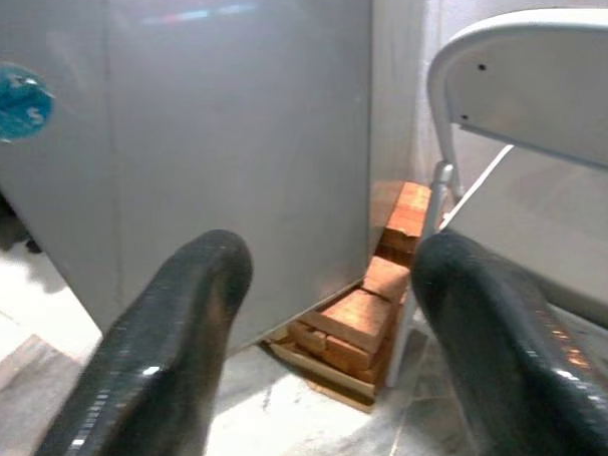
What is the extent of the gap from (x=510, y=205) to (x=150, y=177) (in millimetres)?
530

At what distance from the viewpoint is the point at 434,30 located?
33.31 inches

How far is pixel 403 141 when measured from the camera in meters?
0.877

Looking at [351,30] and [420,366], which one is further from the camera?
[420,366]

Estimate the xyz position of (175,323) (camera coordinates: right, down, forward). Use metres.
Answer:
(-0.020, 0.015, 0.063)

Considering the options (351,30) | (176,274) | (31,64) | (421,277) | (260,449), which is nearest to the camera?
(176,274)

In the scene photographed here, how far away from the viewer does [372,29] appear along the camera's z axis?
51.4 cm

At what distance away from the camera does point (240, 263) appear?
0.093 m

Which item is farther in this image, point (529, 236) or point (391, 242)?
point (391, 242)

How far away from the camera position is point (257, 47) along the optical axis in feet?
1.450

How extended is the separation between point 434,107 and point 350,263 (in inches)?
14.31

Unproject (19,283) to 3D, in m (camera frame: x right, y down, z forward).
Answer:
(-0.835, 0.162, 1.201)

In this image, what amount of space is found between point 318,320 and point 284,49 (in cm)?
52.2

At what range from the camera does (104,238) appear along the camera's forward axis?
0.457 m

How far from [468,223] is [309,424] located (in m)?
0.500

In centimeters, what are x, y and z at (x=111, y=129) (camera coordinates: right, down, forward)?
(-18.8, -9.6, 39.9)

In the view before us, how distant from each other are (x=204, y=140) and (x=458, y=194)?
0.413 metres

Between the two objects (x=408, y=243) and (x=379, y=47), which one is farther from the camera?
(x=408, y=243)

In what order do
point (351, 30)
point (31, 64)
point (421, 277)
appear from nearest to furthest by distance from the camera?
point (421, 277)
point (31, 64)
point (351, 30)

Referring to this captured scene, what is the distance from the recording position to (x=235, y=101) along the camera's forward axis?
0.462 metres

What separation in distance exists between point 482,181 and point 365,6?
1.181 ft

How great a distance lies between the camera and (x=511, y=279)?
0.071m

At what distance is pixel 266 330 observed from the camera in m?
0.743
